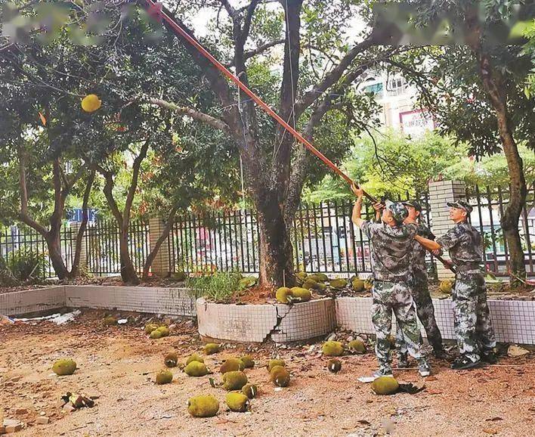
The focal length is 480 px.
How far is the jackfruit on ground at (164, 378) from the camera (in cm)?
510.2
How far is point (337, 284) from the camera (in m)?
7.684
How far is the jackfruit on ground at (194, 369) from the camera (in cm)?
529.7
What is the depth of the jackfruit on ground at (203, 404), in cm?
393.9
